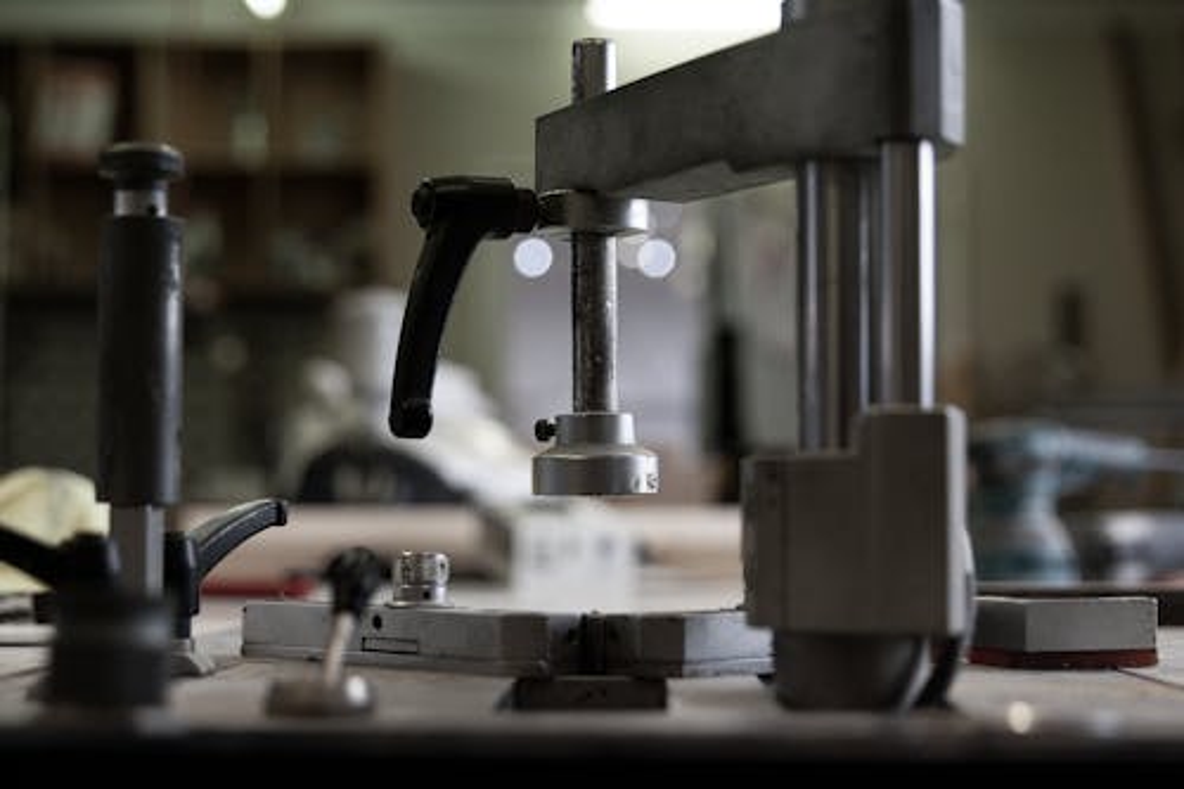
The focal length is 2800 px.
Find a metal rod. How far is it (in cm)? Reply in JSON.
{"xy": [590, 261], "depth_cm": 104.9}
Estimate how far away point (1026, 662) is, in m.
1.020
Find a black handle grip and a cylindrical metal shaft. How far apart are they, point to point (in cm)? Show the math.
Black handle grip: pixel (441, 278), depth ≈ 101.5 cm
Cylindrical metal shaft: pixel (140, 361), depth ≈ 96.4 cm
Gap across the image ≈ 10.5 cm
Depth gap = 101.5 − 96.4 = 5.1 cm
Straight-line distance = √(gap across the image² + depth gap²) = √(10.5² + 5.1²) = 11.7 cm
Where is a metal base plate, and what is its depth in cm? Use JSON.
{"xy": [517, 640], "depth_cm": 97.9}
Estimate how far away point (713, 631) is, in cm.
98.6
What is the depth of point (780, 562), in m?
0.886
